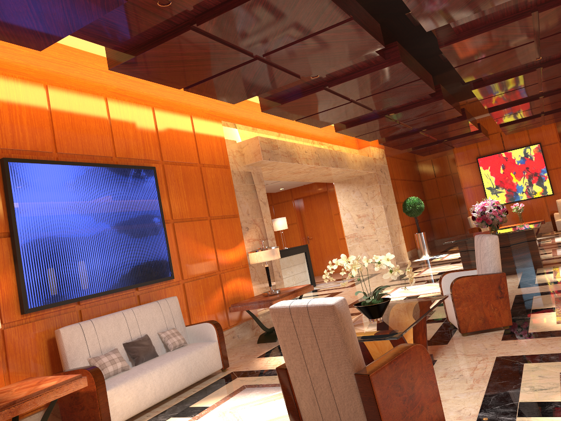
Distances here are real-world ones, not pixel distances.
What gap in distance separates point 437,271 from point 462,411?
27.2ft

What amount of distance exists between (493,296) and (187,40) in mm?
3935

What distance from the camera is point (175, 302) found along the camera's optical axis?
5.72m

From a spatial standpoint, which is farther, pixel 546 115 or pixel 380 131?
pixel 546 115

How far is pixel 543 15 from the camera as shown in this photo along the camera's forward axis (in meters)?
5.59

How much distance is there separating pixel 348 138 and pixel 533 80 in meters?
5.27

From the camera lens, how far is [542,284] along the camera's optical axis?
7.01 m

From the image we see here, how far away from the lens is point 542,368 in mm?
3666

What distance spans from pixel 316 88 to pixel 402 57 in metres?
1.23

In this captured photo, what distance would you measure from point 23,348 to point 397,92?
6.10 metres

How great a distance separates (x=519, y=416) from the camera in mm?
2947

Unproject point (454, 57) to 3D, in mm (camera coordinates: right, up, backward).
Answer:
(2333, 1788, -6491)

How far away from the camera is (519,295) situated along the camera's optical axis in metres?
6.55

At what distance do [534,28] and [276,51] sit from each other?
3388 mm

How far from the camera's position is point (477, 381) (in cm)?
367

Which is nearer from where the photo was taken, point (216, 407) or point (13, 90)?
point (216, 407)

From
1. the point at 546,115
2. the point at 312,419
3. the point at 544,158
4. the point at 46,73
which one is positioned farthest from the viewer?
the point at 544,158

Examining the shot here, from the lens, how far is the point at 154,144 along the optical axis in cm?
642

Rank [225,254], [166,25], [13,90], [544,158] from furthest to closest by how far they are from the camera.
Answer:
[544,158] → [225,254] → [13,90] → [166,25]

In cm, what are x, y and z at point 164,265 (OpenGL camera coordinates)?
(-144, -91, -601)

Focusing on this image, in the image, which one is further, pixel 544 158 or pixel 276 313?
pixel 544 158

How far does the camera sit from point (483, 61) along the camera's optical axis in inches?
274

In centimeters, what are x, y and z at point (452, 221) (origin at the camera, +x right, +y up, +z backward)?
(681, -121, -1918)
